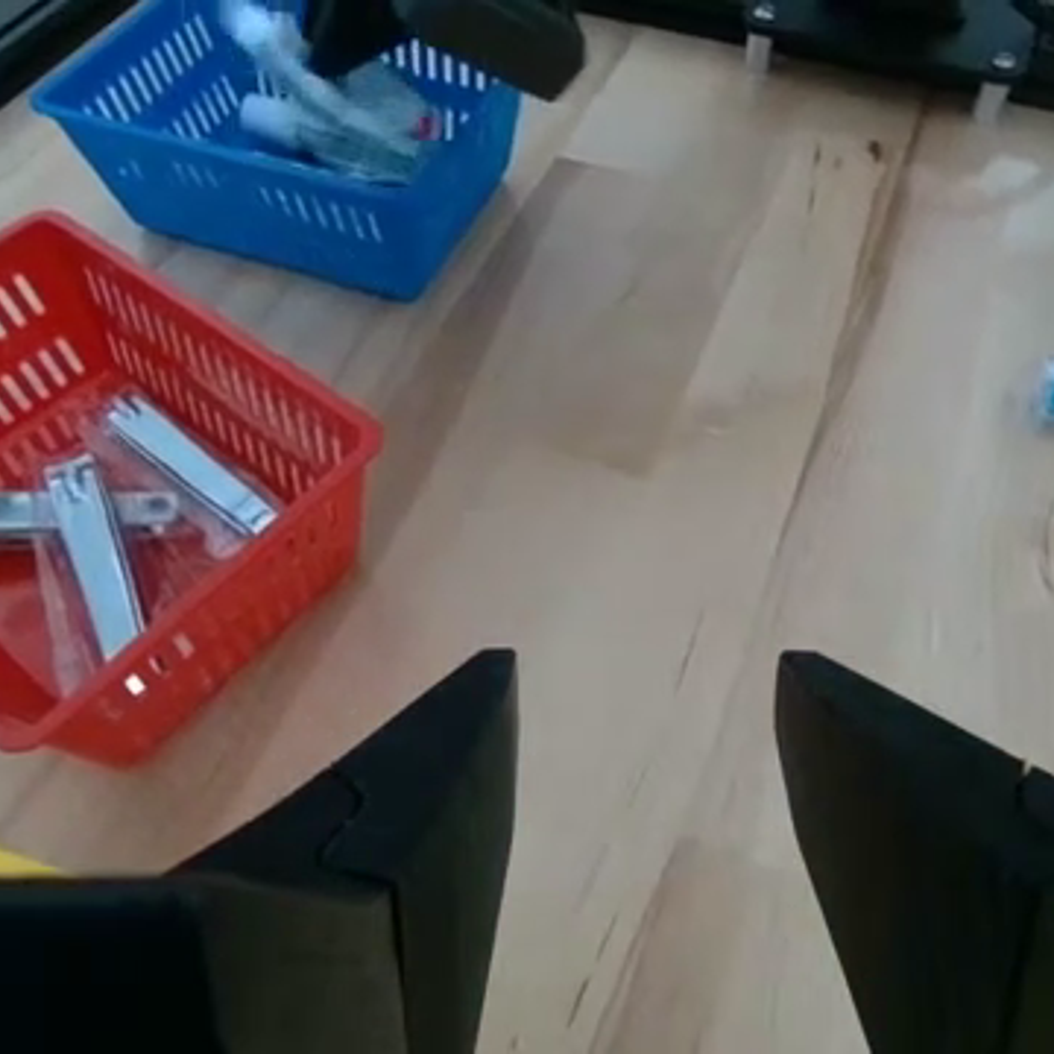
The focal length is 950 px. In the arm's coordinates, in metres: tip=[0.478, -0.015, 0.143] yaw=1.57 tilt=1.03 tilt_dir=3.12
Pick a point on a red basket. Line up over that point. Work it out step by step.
Red basket: at (33, 502)
Where the gripper would land: (592, 1003)
Error right in the picture ≈ -0.164 m
Error up in the picture ≈ 0.127 m
Picture right, in the arm's axes = (cos(yaw), sin(yaw)) = (cos(1.57), sin(1.57)) = (0.001, 1.000)
Picture up, in the arm's axes = (-sin(yaw), cos(yaw)) = (-1.000, 0.001)
Move = error right · picture right + error up · picture up = -0.164 · (0.001, 1.000) + 0.127 · (-1.000, 0.001) = (-0.127, -0.164) m
Goal = tip + move = (0.478, -0.015) + (-0.127, -0.164) = (0.351, -0.179) m
Length of the move = √((-0.127)² + (-0.164)²) = 0.207 m
Already lined up (within 0.02 m)? 0.207 ≥ 0.02, so no
